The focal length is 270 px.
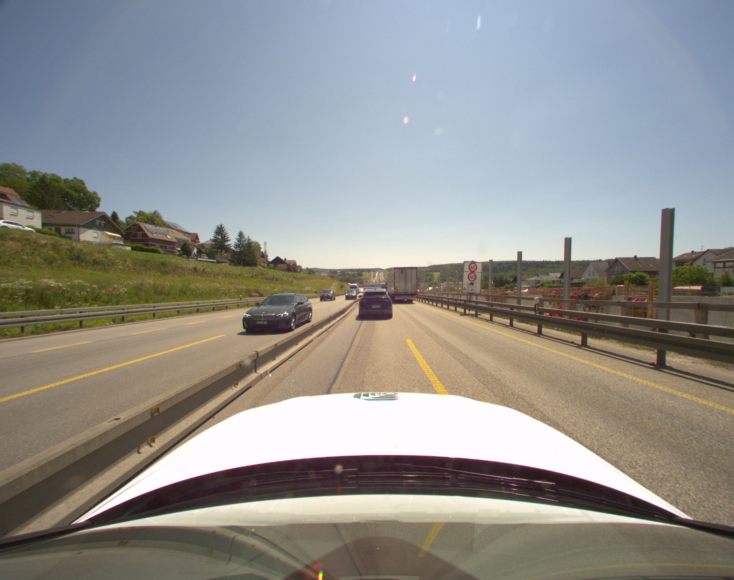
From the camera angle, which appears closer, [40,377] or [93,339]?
[40,377]

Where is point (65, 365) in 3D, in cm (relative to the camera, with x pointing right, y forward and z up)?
(-672, 601, -166)

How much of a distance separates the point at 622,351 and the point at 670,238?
21.3 feet

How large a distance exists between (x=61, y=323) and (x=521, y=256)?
25.9 meters

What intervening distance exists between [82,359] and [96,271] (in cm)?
4044

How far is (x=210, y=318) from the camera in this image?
54.0 feet

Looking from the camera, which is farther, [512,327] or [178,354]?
[512,327]

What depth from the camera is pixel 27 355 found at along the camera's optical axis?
22.9 feet

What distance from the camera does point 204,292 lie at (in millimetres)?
28972

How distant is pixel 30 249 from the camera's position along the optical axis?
3032cm

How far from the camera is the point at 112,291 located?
719 inches

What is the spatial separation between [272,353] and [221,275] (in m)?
79.6

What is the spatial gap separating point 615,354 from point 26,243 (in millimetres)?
50556

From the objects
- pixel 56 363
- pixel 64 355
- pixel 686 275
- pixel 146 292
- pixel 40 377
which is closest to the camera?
pixel 40 377

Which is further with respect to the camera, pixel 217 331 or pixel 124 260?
pixel 124 260

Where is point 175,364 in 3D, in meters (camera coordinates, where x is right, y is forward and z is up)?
(-4.17, 5.83, -1.61)

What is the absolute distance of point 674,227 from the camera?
31.5 ft

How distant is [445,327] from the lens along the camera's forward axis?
36.3ft

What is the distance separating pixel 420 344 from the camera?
764 cm

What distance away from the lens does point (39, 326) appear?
1126 cm

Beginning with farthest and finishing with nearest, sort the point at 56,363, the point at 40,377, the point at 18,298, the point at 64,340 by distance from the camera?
the point at 18,298, the point at 64,340, the point at 56,363, the point at 40,377

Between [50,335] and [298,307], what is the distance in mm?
9103

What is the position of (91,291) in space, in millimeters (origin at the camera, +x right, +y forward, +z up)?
(-17358, 16965, -196)
